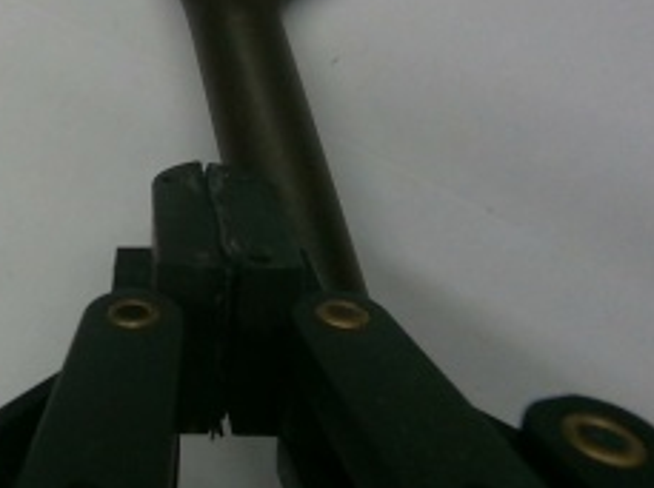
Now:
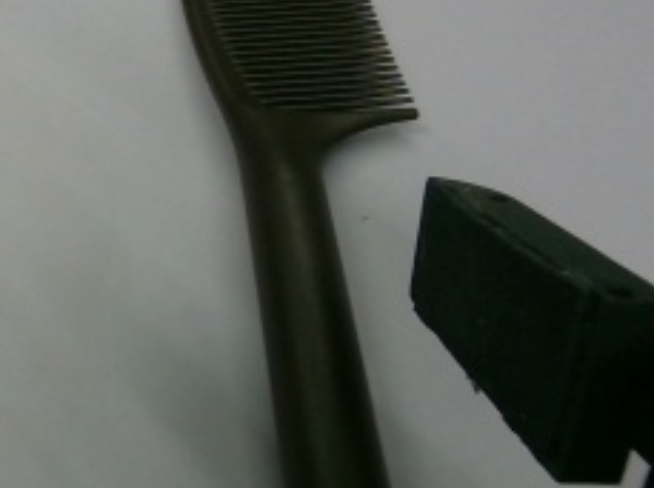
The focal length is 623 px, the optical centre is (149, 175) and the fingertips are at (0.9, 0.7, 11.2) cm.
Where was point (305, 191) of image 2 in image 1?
[258, 30]
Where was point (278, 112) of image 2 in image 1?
out of view
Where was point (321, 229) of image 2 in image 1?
[285, 70]
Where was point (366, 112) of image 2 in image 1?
out of view
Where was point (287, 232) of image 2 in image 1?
[247, 79]
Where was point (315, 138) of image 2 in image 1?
out of view
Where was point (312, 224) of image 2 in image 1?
[275, 65]
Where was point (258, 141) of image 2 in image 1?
out of view
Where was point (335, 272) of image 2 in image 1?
[299, 110]
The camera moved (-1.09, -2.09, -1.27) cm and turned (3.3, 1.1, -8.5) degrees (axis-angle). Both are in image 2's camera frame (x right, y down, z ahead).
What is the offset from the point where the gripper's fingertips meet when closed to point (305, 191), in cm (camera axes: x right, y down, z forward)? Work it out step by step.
Match in image 1: (258, 30)
Lens distortion: small
Corrected for the turn = (258, 30) rotated by (-3.3, -1.1, 8.5) degrees = (262, 84)
Disparity in y = 84 - 191 = -107 px
Pixels from centre = 84 - 175 = -91 px
Depth = (focal length · move down - pixels from centre · move ahead) / disparity = (623 · (-2.09) - (-91) · (-1.27)) / (-107) = (-1302.07 - 115.57) / (-107) = -1417.64 / (-107) = 13.2 cm
Right of the camera = (x - centre x) · depth / focal length = (305 - 149) · 13.2 / 623 = 3.3 cm
Down from the camera = (y - centre y) · depth / focal length = (191 - 175) · 13.2 / 623 = 0.3 cm
Offset = (right, down, depth) - fingertips = (3.3, 0.3, 13.2) - (0.9, 0.7, 11.2) = (2.4, -0.4, 2.0) cm
If I closed now, would that point be between the fingertips? no
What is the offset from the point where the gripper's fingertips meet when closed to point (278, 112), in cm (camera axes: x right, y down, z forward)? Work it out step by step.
Match in image 1: out of view, so can't triangulate
Depth ≈ 14.9 cm
Right of the camera = (x - centre x) · depth / focal length = (278 - 149) · 14.9 / 623 = 3.1 cm
Down from the camera = (y - centre y) · depth / focal length = (112 - 175) · 14.9 / 623 = -1.5 cm
Offset = (right, down, depth) - fingertips = (3.1, -1.5, 14.9) - (0.9, 0.7, 11.2) = (2.2, -2.2, 3.7) cm
If I closed now, would that point be between the fingertips? no
